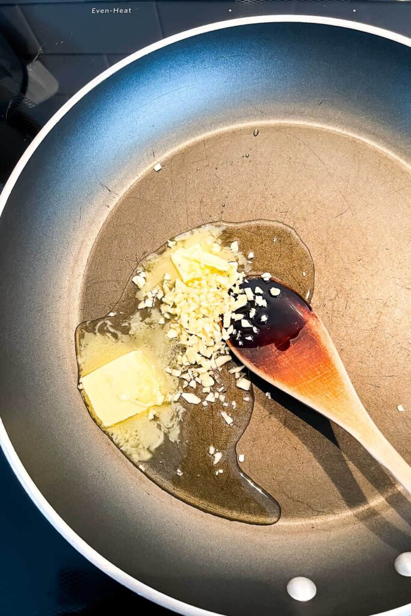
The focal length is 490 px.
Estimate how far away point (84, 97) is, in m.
0.248
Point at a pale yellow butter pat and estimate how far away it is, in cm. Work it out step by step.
Location: (123, 388)
Edge pixels: (91, 403), (155, 371)
Apparent size = sqrt((155 - 91)^2 + (403 - 371)^2) = 72 px
True size ≈ 3.4 cm
Depth = focal length * true size / apparent size = 490 * 3.4 / 72 = 23.1 cm
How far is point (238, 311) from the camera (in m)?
0.237
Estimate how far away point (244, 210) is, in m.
0.256
